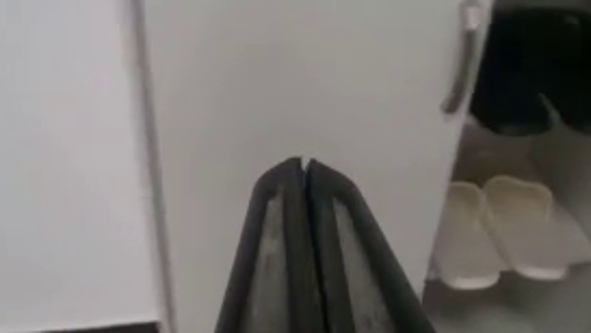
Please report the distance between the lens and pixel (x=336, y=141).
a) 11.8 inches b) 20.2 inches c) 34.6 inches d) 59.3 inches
b
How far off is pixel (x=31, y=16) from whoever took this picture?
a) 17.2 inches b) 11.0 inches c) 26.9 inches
c
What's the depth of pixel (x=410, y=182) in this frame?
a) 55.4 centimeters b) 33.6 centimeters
a
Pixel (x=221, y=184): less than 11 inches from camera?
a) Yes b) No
b
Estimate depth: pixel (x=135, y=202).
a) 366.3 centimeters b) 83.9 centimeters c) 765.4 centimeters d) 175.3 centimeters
b
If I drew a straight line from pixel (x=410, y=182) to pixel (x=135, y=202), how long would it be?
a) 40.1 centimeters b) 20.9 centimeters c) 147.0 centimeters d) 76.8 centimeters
a
